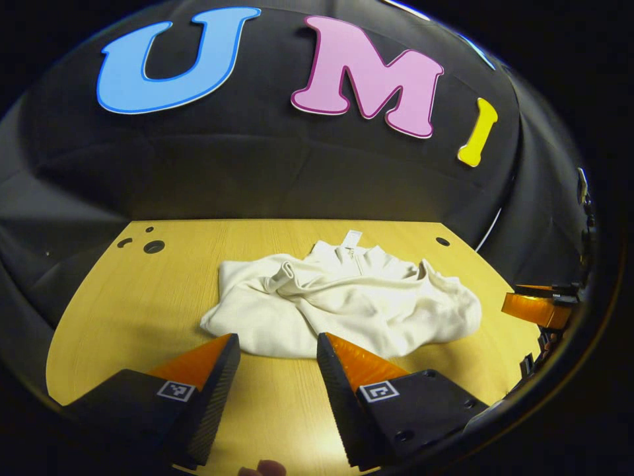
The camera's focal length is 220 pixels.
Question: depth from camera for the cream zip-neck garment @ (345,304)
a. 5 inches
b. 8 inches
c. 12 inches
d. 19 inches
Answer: c

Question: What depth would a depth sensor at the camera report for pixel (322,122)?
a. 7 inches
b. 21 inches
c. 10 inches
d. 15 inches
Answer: d

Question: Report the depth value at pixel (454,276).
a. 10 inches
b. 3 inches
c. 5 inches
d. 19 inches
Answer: d

